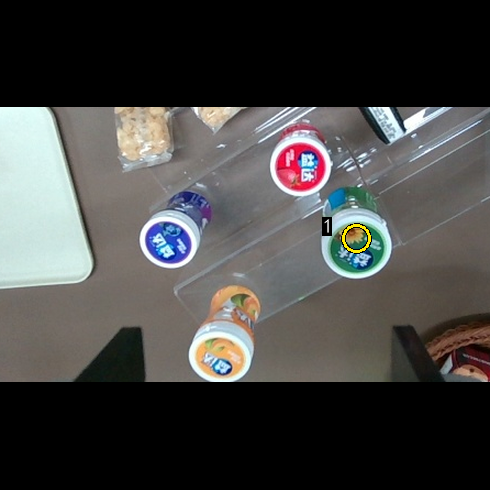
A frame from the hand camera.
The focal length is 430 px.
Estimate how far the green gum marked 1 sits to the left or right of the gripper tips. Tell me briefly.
Approximately 0.054m right.

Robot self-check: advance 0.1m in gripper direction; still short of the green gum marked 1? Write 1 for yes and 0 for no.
1

